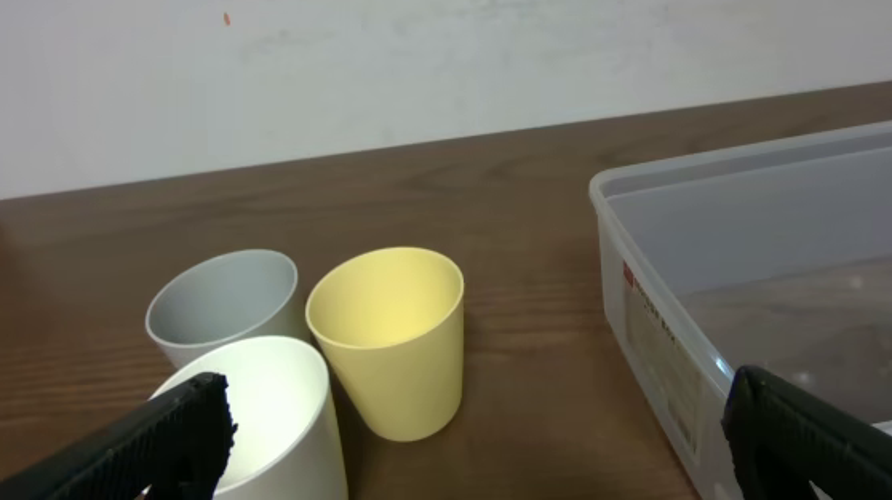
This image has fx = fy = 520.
How far sideways must you move the gripper to be aligned with the container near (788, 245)? right 21.8 centimetres
Distance the end effector must still advance to draw level with the container? 23.9 centimetres
